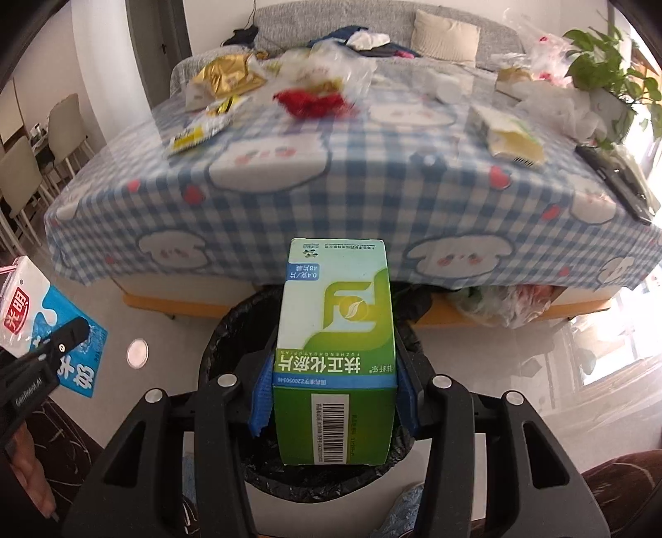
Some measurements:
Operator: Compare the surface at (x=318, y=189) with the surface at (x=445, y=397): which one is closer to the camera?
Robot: For the surface at (x=318, y=189) versus the surface at (x=445, y=397), closer to the camera is the surface at (x=445, y=397).
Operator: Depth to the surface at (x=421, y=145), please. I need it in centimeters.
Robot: The z-distance from the camera to the surface at (x=421, y=145) is 18.8 centimeters.
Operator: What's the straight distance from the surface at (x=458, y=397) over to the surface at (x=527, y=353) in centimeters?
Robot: The surface at (x=458, y=397) and the surface at (x=527, y=353) sit about 66.0 centimeters from each other.
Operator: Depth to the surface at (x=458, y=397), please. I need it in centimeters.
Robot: From the lens, the surface at (x=458, y=397) is about 6.7 centimeters away.
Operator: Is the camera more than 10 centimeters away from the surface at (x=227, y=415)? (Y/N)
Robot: N
